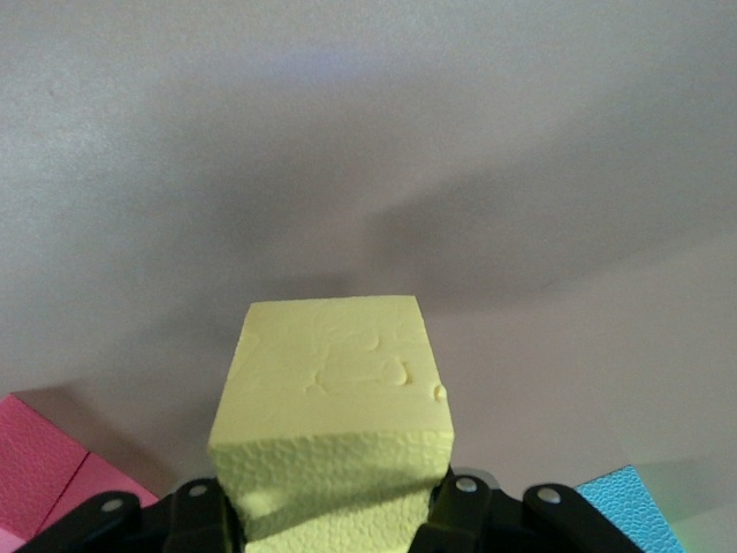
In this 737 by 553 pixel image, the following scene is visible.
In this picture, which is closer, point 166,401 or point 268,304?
point 268,304

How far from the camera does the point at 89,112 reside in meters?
0.18

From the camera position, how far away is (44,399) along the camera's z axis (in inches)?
10.31

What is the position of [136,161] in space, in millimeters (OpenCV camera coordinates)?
(-103, -51, 195)

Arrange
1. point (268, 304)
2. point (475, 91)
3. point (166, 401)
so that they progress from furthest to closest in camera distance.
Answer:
1. point (166, 401)
2. point (475, 91)
3. point (268, 304)

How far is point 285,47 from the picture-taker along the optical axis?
0.17 meters

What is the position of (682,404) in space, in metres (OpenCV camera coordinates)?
(0.193, 0.079, 0.274)

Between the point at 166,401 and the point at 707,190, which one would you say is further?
the point at 166,401

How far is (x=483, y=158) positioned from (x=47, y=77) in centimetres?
18.3

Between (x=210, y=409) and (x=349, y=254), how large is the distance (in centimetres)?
13.5

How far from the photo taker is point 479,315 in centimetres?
23.8

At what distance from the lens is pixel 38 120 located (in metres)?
0.19

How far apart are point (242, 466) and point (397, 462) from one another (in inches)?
1.53

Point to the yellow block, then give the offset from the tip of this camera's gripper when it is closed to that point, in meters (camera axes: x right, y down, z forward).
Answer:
(334, 404), offset (0.001, -0.027, -0.048)

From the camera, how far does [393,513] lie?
0.400 ft

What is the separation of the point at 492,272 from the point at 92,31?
7.86 inches

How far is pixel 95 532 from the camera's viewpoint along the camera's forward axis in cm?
9.6

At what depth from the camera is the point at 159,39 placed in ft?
0.56
